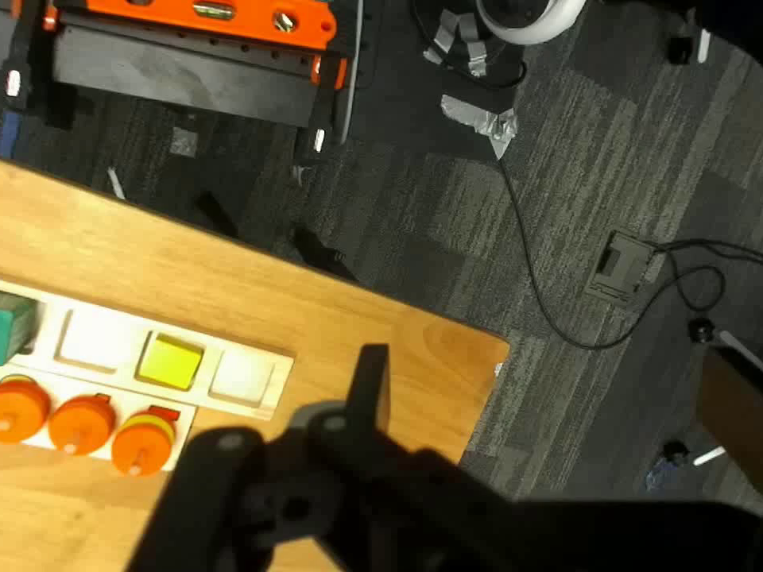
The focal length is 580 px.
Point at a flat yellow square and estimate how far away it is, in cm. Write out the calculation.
Position in the image: (171, 363)
Endpoints: (142, 354), (196, 372)
Size in the image = sqrt((196 - 142)^2 + (372 - 354)^2) = 57 px
Physical size ≈ 3.8 cm
Depth = focal length * physical size / size in the image = 580 * 3.8 / 57 = 38.7 cm
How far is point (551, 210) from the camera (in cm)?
145.3
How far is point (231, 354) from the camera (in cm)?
42.8
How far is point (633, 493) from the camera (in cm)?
175.2
